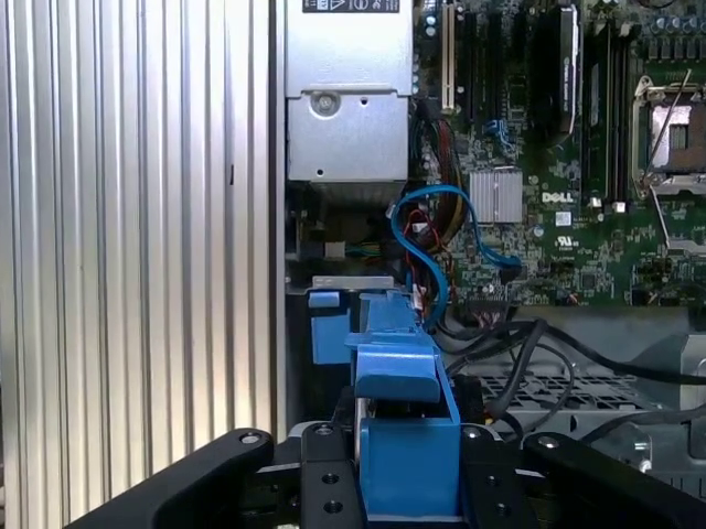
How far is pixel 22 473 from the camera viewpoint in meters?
0.395

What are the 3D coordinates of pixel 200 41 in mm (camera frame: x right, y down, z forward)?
(-134, -202, 382)

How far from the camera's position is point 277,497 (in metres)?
0.107

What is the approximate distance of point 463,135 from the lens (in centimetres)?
36.7

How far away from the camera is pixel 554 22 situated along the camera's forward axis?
1.018 feet

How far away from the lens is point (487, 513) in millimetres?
84

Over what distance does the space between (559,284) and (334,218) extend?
200mm

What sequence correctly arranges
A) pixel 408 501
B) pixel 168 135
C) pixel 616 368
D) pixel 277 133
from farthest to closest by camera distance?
pixel 168 135, pixel 616 368, pixel 277 133, pixel 408 501

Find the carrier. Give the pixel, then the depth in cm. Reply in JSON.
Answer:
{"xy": [403, 442], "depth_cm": 10.6}

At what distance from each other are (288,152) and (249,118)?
183 mm

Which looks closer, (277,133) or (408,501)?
(408,501)

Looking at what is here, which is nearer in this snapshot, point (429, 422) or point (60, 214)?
point (429, 422)

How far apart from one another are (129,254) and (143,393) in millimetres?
127

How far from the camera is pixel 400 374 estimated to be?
110 millimetres

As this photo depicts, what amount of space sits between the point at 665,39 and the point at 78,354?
1.897ft

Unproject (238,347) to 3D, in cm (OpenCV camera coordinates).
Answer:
(-10.1, 6.9, 38.7)

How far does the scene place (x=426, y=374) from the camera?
4.32 inches

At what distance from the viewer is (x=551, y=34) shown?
31.5 cm
